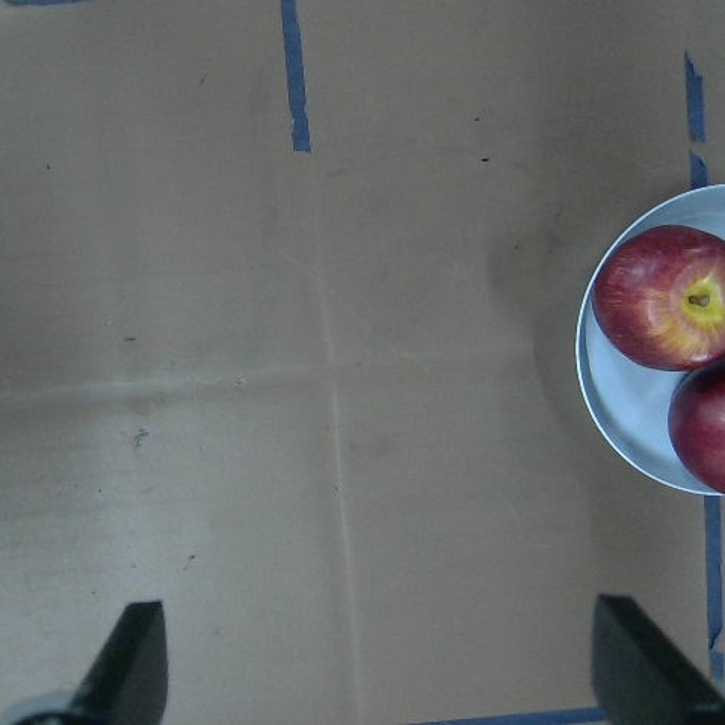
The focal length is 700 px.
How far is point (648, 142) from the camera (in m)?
0.42
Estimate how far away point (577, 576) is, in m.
0.44
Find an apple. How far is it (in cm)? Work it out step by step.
Location: (674, 293)
Edge pixels: (674, 225), (674, 369)
Size in pixels = 369 - 225 = 144 px
Physical size ≈ 7.6 cm
Distance from the camera = focal length * physical size / size in pixels = 700 * 7.6 / 144 = 36.9 cm
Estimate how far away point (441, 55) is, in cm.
41.2
